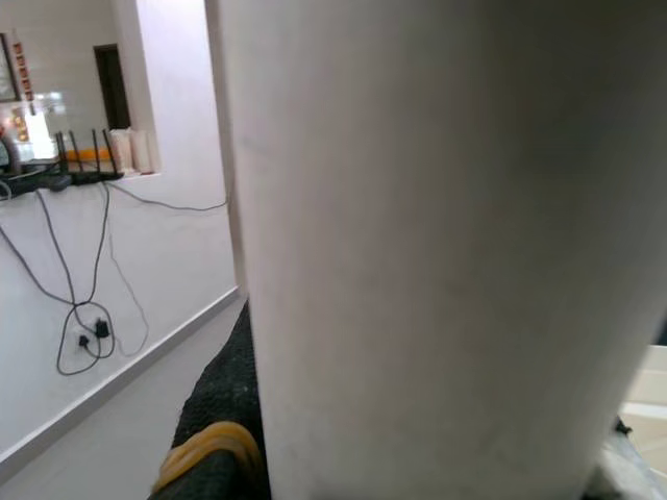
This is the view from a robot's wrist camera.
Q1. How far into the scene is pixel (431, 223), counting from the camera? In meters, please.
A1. It's roughly 0.052 m from the lens.

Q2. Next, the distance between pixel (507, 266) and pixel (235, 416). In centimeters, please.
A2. Straight line: 4.8 cm.

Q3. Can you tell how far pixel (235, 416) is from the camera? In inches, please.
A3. 2.7 in from the camera.

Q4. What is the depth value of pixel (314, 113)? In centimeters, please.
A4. Approximately 5.3 cm.

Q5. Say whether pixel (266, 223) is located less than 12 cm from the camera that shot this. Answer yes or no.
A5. yes

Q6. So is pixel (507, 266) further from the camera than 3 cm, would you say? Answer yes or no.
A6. yes

